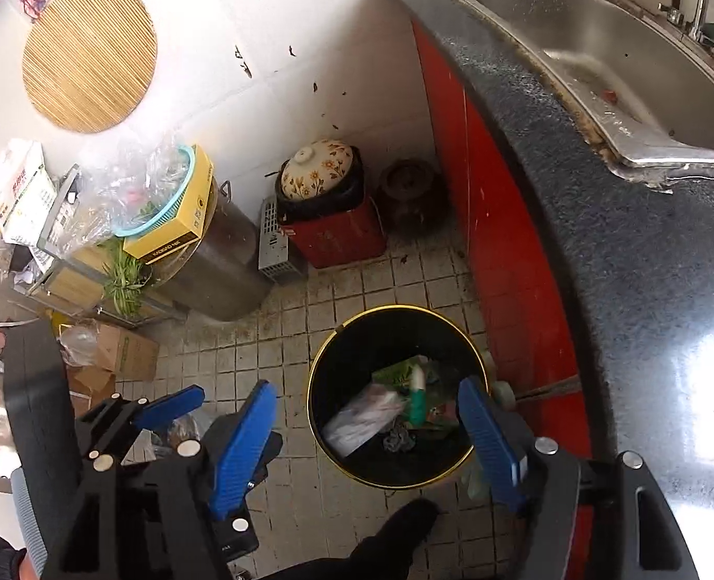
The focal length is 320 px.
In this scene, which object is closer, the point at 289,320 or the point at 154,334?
the point at 289,320

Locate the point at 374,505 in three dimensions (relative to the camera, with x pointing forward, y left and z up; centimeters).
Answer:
(76.3, -4.6, -61.5)

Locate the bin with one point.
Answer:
(398, 384)

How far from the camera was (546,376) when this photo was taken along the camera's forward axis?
0.979 ft

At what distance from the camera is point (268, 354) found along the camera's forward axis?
3.446 feet

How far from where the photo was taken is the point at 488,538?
24.68 inches

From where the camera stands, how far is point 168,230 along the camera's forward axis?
0.718 m

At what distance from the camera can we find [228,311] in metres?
1.084

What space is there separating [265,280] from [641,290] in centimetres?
109.2

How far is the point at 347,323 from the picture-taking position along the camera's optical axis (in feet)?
1.446

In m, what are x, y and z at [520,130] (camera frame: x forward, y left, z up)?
(0.171, -0.106, 0.106)

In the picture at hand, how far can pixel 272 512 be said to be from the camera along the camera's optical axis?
83.2 centimetres

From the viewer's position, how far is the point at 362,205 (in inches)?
33.40

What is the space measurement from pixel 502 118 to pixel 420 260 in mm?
847

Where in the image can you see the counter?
(680,326)

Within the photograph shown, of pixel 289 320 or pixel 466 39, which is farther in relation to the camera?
pixel 289 320

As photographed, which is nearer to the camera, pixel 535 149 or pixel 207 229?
pixel 535 149

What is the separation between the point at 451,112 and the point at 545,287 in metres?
0.418

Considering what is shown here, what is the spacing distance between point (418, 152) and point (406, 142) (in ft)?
0.200
